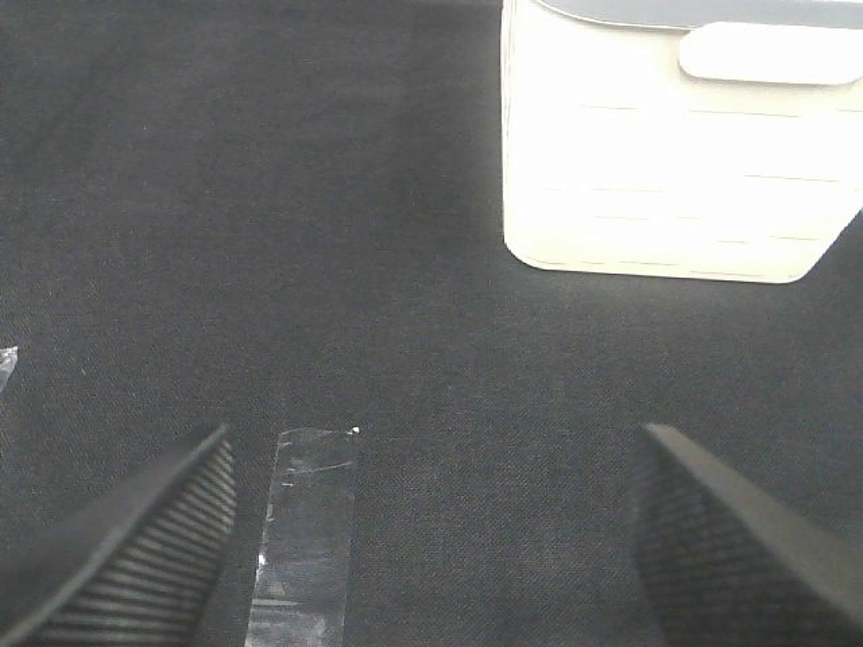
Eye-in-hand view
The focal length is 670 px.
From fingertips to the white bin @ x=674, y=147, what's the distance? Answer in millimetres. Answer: 308 mm
